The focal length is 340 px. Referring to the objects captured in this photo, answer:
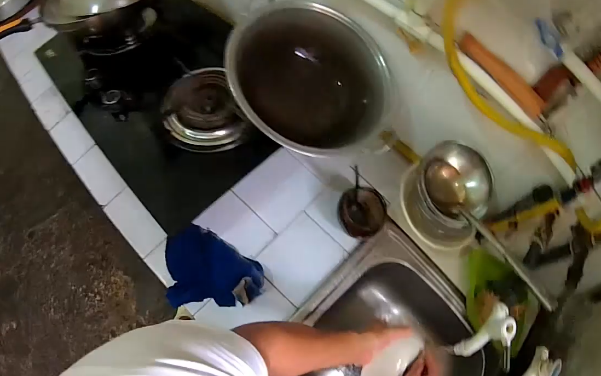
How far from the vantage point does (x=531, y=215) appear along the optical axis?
0.55 metres

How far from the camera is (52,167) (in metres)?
1.46

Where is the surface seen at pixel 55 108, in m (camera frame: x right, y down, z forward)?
(-0.624, -0.226, 0.688)

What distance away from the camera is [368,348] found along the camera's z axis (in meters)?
0.49

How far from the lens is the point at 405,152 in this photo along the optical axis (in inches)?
29.30

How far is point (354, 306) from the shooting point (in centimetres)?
74.9

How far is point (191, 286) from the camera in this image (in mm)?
600

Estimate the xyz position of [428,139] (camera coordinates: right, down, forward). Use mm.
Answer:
(282, -109, 696)

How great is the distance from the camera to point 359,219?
2.155 feet

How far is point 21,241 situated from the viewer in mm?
1188

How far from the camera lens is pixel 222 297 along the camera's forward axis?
59.3 cm
